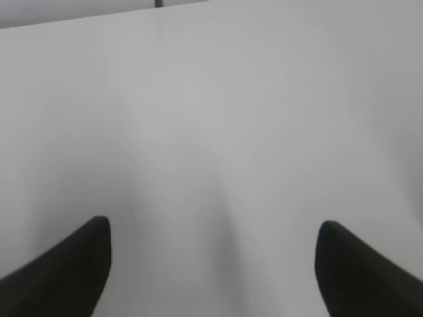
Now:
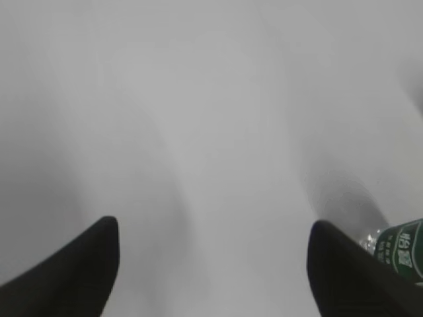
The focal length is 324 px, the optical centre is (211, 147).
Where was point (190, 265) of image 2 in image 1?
[274, 266]
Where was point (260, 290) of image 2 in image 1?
hidden
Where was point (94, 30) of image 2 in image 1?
[167, 36]
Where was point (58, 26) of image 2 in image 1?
[135, 34]
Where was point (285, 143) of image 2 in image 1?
[373, 138]
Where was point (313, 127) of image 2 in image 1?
[405, 121]
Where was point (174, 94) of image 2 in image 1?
[247, 91]
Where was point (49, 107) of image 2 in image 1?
[128, 107]
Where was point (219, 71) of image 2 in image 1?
[292, 67]
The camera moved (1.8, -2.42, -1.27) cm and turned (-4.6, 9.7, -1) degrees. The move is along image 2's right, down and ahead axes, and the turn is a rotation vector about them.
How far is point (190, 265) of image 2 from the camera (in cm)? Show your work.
In image 1: (274, 266)
Lens distortion: small
With the camera's turn undone = (274, 266) rotated by (4.6, -9.7, 1) degrees = (216, 236)
Shift in y = 236 - 265 = -29 px
Pixels from centre = 236 - 147 = 89 px
Depth = (focal length * move down - pixels from centre * move ahead) / shift = (324 * (-2.42) - 89 * (-1.27)) / (-29) = (-784.08 - (-113.03)) / (-29) = -671.05 / (-29) = 23.1 cm
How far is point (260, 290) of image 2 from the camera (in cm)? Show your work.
In image 1: hidden, so can't triangulate
Estimated depth ≈ 23.5 cm
